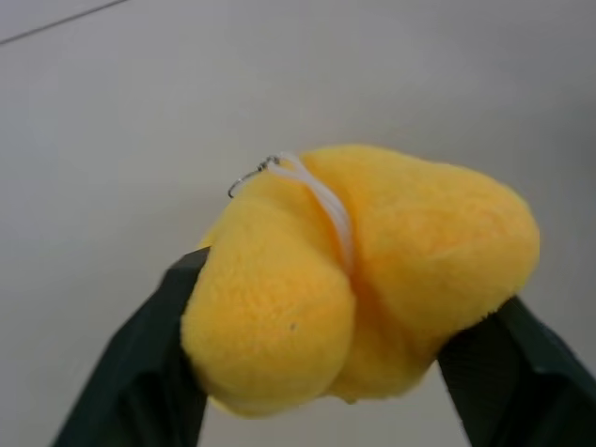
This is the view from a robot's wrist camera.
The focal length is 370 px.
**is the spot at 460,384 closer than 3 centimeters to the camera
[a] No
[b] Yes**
a

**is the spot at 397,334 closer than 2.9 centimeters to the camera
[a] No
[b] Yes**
a

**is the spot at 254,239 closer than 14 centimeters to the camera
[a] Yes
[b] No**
a

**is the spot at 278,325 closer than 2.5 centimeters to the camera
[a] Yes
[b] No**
b

